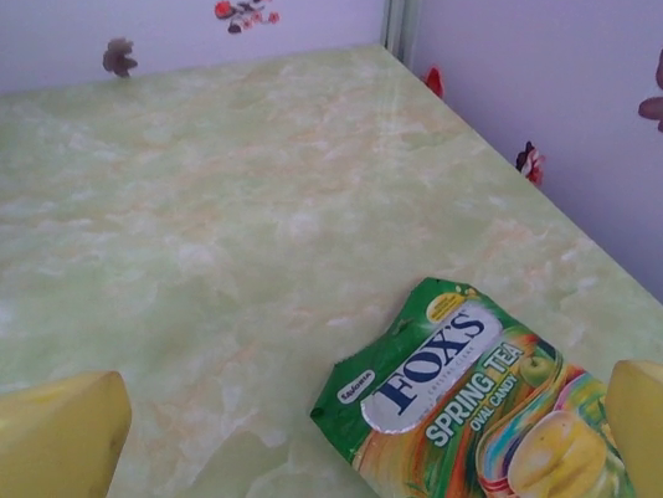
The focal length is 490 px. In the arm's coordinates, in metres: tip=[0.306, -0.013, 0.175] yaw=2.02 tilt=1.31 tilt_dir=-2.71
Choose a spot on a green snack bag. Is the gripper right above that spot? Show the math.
Green snack bag: at (461, 405)
Going straight down, the gripper lands: below the picture
Gap right in the picture ≈ 0.054 m
Gap up in the picture ≈ 0.071 m
Picture right, in the arm's axes = (cos(yaw), sin(yaw)) = (cos(2.02), sin(2.02)) = (-0.434, 0.901)
Picture up, in the arm's axes = (-sin(yaw), cos(yaw)) = (-0.901, -0.434)
Move = gap right × picture right + gap up × picture up = 0.054 × (-0.434, 0.901) + 0.071 × (-0.901, -0.434) = (-0.087, 0.018) m
Goal = tip + move = (0.306, -0.013) + (-0.087, 0.018) = (0.219, 0.005) m
Distance to move = √((-0.087)² + 0.018²) = 0.089 m
Lined up (within 0.02 m)? 0.089 ≥ 0.02, so no
